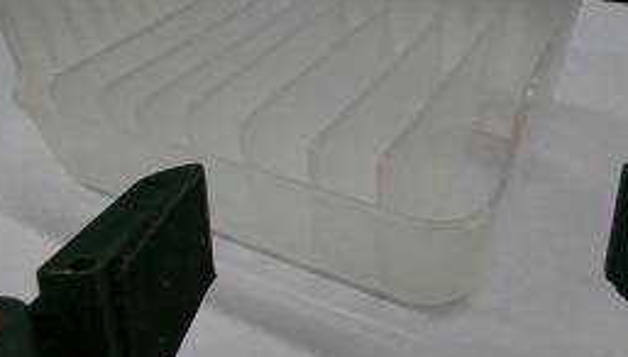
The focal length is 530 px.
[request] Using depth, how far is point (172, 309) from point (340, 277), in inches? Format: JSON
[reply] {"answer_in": 5.3}
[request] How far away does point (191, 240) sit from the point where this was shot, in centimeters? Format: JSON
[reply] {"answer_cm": 8.8}
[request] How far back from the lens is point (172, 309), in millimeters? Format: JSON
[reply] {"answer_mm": 81}
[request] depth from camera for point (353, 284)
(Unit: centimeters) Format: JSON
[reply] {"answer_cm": 20.8}
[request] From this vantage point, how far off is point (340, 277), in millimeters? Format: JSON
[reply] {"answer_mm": 212}
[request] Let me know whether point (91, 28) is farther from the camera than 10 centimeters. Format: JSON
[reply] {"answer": true}
